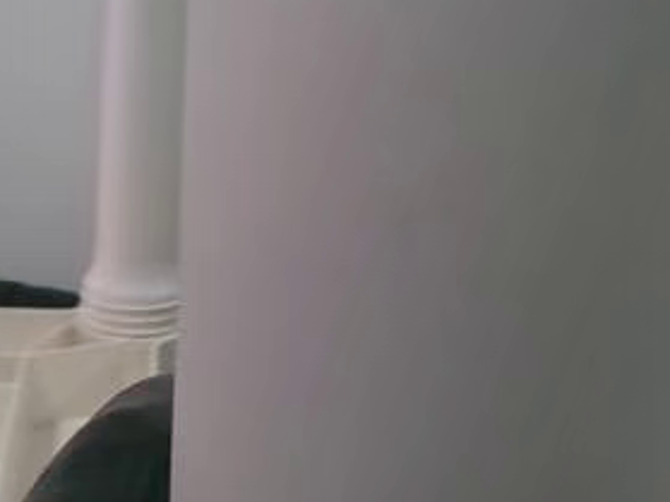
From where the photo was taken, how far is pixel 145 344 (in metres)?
0.393

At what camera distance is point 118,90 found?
0.396 m

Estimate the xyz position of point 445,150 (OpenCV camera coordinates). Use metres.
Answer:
(0.006, -0.005, 0.054)

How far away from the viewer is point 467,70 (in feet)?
0.175

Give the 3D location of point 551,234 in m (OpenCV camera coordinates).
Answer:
(0.012, -0.001, 0.055)

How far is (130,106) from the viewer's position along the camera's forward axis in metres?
0.394

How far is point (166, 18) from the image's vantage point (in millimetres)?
390

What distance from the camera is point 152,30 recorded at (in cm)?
38.9

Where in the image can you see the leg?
(495, 315)

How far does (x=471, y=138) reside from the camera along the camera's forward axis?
0.177 feet

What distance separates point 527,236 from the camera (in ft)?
0.179
